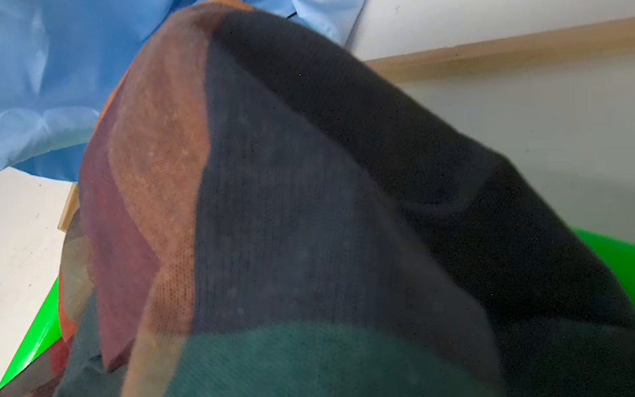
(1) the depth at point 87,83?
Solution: 29.3 centimeters
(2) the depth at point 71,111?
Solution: 27.6 centimeters
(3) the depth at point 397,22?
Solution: 36.6 centimeters
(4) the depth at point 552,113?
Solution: 28.9 centimeters
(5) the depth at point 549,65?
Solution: 30.2 centimeters
